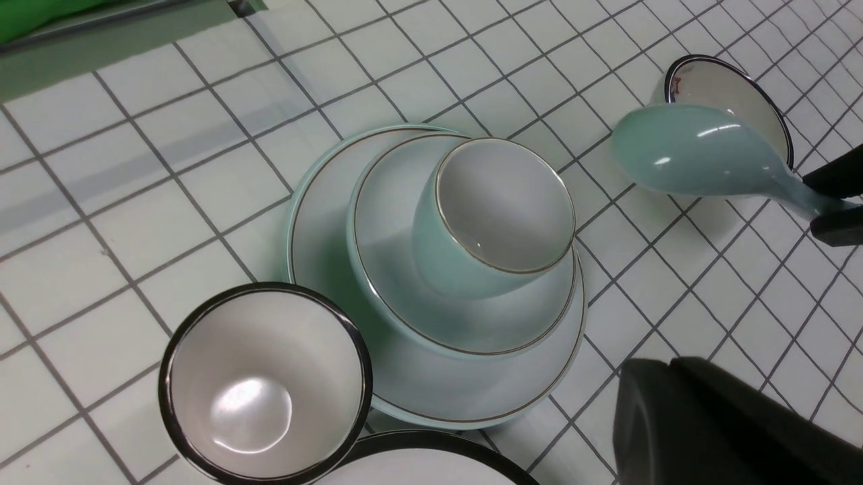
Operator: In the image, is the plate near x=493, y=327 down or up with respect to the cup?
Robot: down
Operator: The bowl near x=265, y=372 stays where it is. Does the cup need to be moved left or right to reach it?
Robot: left
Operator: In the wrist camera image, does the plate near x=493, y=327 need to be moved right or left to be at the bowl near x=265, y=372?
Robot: left
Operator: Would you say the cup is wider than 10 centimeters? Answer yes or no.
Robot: no
